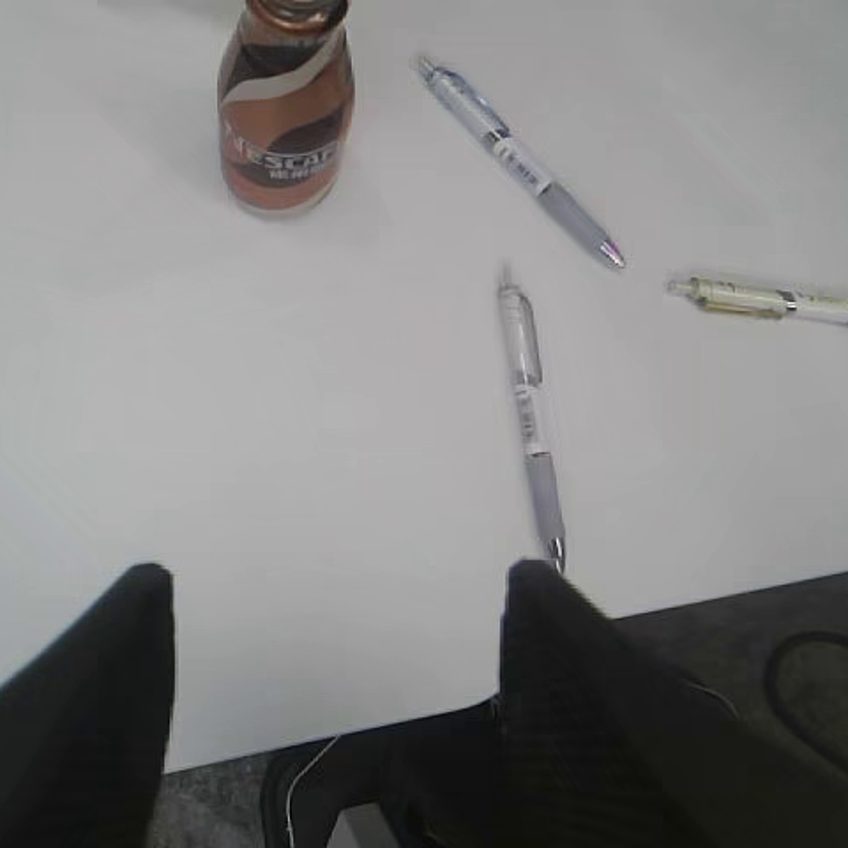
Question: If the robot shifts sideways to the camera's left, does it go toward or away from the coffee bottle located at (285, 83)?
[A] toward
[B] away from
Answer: A

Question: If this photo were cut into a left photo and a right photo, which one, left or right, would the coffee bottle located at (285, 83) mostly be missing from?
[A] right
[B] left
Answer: A

